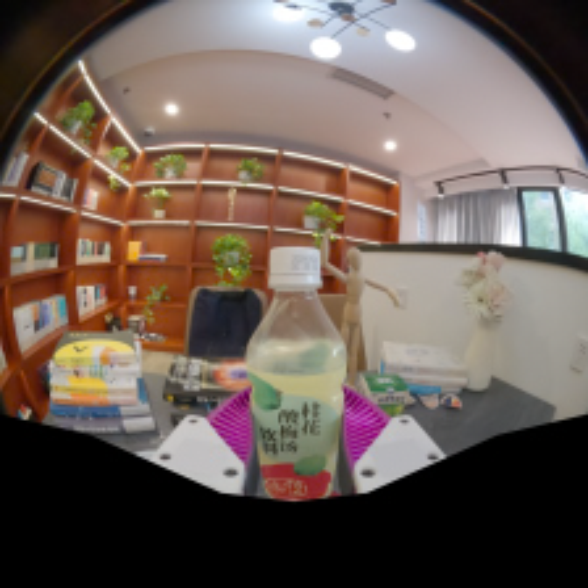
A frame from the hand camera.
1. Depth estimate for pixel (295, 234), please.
2.444 m.
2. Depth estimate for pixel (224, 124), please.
1.782 m.
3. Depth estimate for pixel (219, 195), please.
2.182 m.
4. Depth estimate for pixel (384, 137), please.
1.809 m.
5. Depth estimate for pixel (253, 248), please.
2.351 m.
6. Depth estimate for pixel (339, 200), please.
2.426 m.
